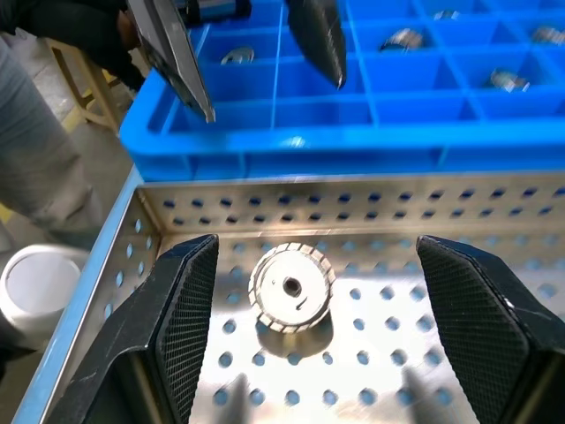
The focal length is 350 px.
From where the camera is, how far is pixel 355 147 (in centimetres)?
15.3

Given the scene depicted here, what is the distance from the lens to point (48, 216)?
30.00 inches

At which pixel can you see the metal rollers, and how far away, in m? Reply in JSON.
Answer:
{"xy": [291, 288], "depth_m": 0.158}

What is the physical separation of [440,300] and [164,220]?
14.6cm

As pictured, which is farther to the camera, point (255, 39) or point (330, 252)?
point (255, 39)

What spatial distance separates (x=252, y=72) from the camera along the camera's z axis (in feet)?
0.796

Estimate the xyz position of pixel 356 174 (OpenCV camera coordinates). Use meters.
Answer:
(0.038, -0.020, 0.170)

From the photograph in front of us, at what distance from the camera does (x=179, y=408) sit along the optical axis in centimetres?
6.6

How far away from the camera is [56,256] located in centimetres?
32.1

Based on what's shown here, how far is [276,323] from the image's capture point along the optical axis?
147mm

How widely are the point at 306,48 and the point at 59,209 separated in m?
0.781

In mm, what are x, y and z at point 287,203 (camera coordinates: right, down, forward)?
(5, -5, 176)

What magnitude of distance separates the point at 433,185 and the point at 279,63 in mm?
137

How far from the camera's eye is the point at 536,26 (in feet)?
0.856

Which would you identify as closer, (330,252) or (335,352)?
(335,352)

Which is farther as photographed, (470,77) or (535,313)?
(470,77)

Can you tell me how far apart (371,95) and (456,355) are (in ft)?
0.530

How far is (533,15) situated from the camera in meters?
0.259
